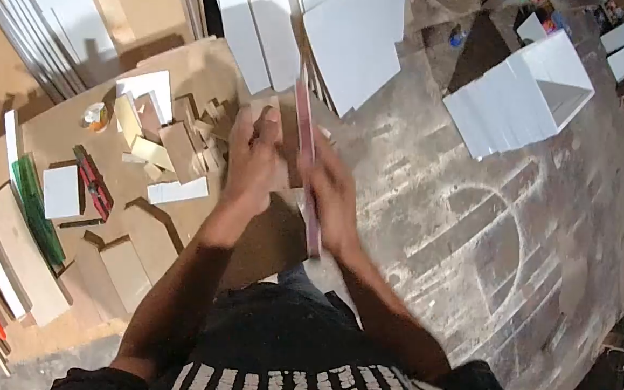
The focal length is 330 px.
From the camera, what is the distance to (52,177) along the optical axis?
21.46 inches

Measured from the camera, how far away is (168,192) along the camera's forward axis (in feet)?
2.007

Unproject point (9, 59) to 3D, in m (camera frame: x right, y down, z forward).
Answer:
(-1.059, -0.482, 0.733)

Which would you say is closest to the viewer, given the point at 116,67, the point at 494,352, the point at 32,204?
the point at 32,204

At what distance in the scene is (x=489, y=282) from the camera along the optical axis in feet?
5.550

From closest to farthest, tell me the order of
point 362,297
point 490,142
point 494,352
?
point 362,297
point 490,142
point 494,352

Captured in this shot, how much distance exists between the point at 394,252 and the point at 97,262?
1343 millimetres

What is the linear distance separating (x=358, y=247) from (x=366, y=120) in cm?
131.4

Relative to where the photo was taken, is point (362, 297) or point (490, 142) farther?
point (490, 142)

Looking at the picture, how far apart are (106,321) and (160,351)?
0.348 meters

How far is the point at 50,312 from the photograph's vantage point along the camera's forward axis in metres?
0.502

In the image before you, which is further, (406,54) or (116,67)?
(406,54)

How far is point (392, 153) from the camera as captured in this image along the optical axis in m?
1.613

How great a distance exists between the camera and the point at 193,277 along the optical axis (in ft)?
1.172

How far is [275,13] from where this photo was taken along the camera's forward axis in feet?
3.829

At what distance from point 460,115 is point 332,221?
1523mm

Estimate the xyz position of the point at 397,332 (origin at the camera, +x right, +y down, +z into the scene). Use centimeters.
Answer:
(10.8, 16.6, 37.1)

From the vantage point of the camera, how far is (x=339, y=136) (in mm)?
1524

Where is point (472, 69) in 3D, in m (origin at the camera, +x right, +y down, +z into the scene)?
(1.071, -0.788, 1.870)

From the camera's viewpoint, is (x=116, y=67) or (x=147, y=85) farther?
(x=116, y=67)

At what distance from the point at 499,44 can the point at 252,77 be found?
1877 millimetres

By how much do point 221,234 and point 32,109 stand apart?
4.096 ft

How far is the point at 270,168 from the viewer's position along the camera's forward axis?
1.266 feet
